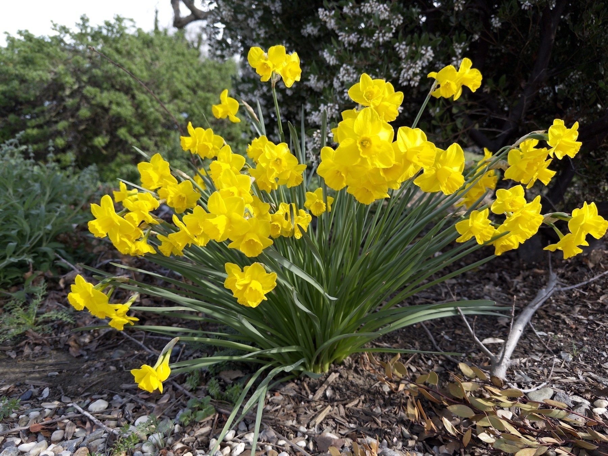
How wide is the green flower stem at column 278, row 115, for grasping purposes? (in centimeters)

0.5 cm

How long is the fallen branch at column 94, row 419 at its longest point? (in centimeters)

6.8 cm

